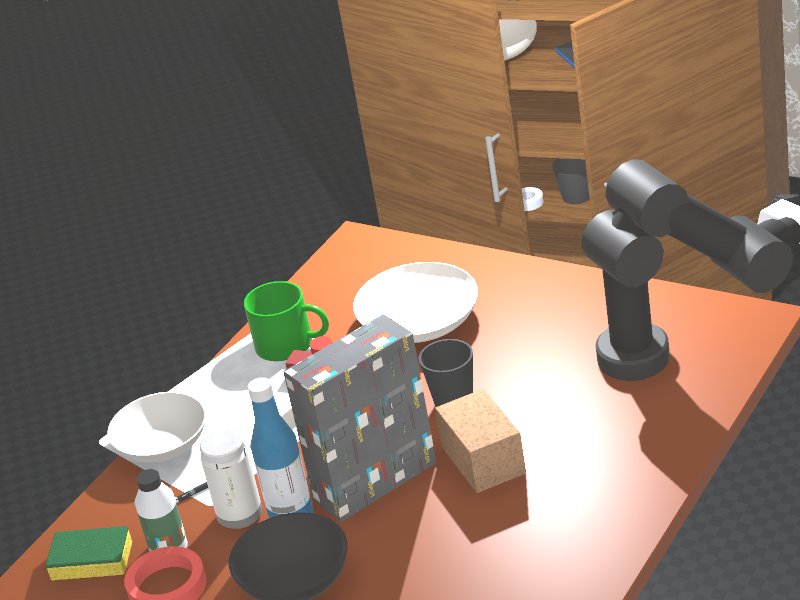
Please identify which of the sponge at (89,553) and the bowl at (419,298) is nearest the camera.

I'd say the sponge.

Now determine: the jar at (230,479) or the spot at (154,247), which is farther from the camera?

The spot at (154,247) is further away.

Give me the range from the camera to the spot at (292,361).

276 centimeters or so.

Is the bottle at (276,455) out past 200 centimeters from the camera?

yep

